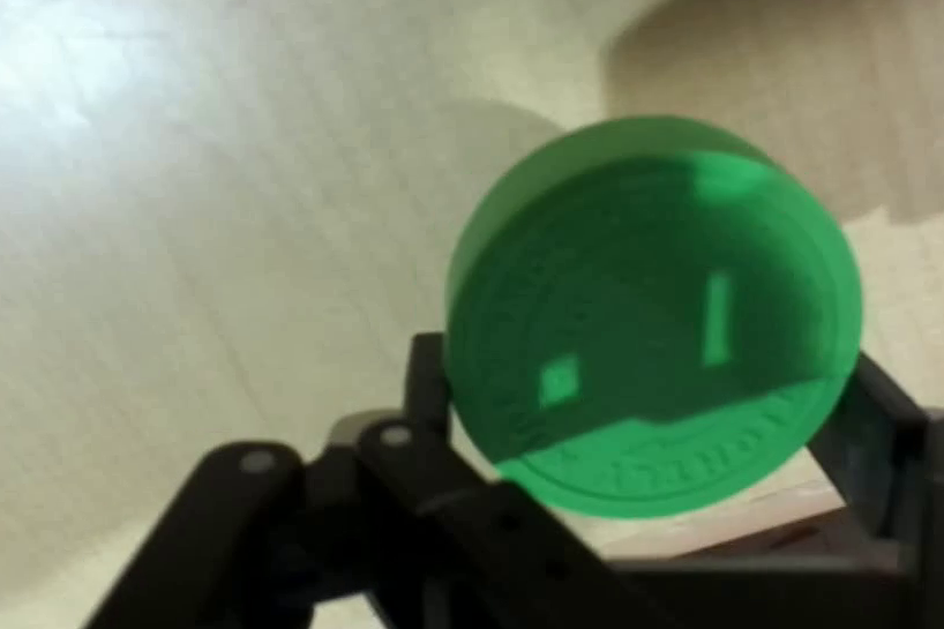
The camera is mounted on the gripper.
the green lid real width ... 6.7 cm
